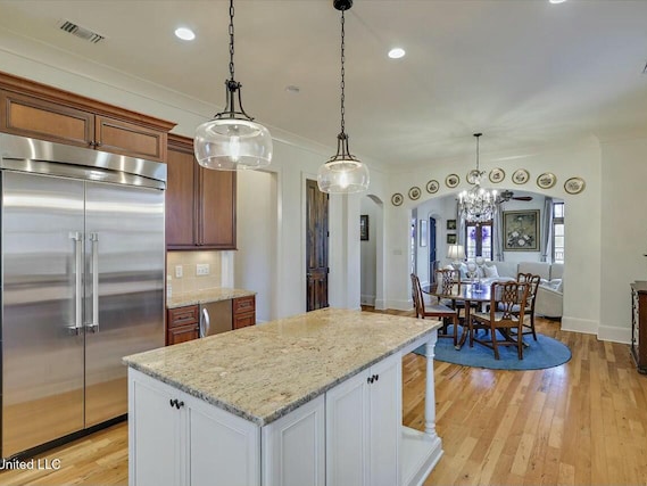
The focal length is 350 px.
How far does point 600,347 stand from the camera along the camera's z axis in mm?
4719

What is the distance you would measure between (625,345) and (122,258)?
20.5ft

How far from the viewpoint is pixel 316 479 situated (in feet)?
4.43

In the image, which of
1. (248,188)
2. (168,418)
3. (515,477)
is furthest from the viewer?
(248,188)

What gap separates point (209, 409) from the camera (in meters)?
1.30

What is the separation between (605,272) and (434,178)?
10.2 feet

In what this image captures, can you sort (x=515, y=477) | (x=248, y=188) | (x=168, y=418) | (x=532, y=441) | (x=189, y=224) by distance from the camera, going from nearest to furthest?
1. (x=168, y=418)
2. (x=515, y=477)
3. (x=532, y=441)
4. (x=189, y=224)
5. (x=248, y=188)

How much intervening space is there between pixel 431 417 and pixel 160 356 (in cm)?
180

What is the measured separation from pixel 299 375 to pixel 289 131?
4.03 meters

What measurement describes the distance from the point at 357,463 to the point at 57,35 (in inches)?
134

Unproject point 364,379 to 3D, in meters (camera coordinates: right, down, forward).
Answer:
(0.19, 0.64, 1.64)

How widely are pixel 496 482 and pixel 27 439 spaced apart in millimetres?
3022

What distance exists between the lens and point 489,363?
414 cm

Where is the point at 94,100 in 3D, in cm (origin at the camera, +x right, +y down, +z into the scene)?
(-170, -106, 263)

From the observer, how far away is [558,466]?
7.45ft

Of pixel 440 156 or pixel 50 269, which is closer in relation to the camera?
pixel 50 269

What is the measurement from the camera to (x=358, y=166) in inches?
102

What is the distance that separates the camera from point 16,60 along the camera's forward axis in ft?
8.64

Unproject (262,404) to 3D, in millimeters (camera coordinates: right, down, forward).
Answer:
(-205, 541, 1179)

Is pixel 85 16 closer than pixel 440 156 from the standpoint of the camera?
Yes

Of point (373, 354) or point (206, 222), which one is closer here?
point (373, 354)

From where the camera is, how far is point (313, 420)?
1.33 metres

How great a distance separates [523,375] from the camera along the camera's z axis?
382cm
